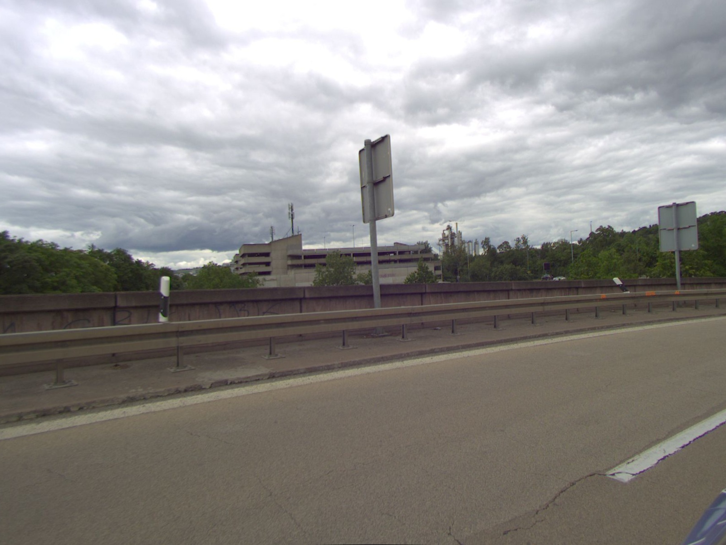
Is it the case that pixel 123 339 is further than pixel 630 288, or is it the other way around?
pixel 630 288

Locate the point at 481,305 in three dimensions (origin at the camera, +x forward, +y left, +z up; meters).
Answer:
(9.19, -2.44, -0.64)

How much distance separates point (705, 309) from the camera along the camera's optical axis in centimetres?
1368

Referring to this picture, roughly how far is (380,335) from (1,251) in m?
50.9

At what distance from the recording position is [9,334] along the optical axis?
4.71 m

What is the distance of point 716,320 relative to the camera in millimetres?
11457

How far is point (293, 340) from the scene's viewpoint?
8163 mm

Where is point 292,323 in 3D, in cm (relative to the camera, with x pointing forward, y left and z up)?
(678, 105, -73)

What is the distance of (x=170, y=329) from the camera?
5.69m

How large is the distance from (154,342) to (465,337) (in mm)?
5451

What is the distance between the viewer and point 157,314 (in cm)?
602

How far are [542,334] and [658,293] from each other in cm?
611

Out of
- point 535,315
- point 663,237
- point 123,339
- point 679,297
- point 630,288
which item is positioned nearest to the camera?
point 123,339

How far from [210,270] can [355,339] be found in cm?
4712

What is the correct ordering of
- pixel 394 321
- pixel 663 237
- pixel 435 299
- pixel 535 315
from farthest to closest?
1. pixel 663 237
2. pixel 535 315
3. pixel 435 299
4. pixel 394 321

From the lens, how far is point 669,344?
8263 millimetres

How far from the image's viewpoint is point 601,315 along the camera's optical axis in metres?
11.9

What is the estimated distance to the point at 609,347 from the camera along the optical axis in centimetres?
801

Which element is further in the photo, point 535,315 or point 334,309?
point 535,315

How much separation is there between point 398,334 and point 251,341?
283 centimetres

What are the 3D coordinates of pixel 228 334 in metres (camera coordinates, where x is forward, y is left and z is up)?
(6.14, 1.82, -0.80)

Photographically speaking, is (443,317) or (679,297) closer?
(443,317)

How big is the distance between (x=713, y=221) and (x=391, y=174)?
199 ft
